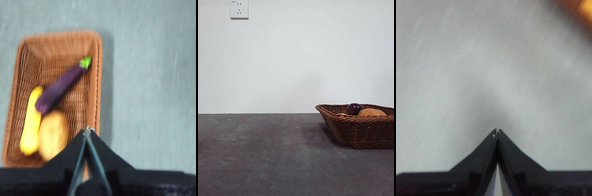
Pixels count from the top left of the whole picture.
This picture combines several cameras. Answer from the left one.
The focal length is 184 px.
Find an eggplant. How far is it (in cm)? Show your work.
Position in the image: (61, 85)
Opposite edges: (37, 110), (90, 56)
Apparent size = √((90 − 37)² + (110 − 56)²) = 76 px
Real size ≈ 17.0 cm
Distance = focal length × real size / apparent size = 184 × 17.0 / 76 = 41.2 cm
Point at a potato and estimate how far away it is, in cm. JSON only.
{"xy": [52, 135], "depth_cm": 35.4}
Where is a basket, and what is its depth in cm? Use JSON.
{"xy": [93, 81], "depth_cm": 39.0}
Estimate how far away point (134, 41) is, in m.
0.45
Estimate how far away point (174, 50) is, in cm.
42.3
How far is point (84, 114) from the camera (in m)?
0.41
